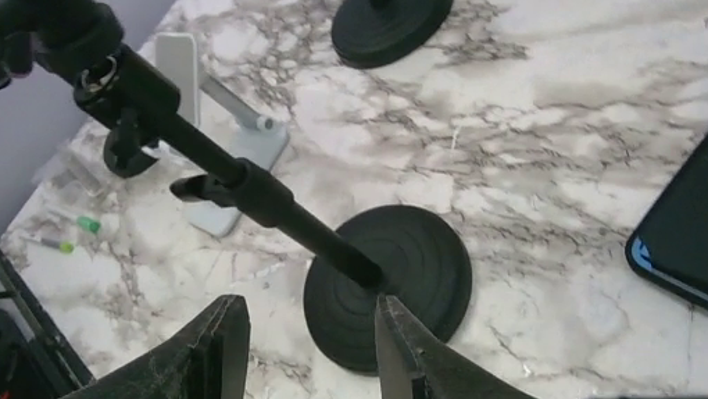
To swap the marble near [583, 60] and the phone near [701, 243], which way should someone at the camera slide the marble near [583, 60], right or left?
right
If columns are counted from the image's left edge, is the phone near [701, 243]'s column number minus the marble near [583, 60]'s negative or positive?
positive
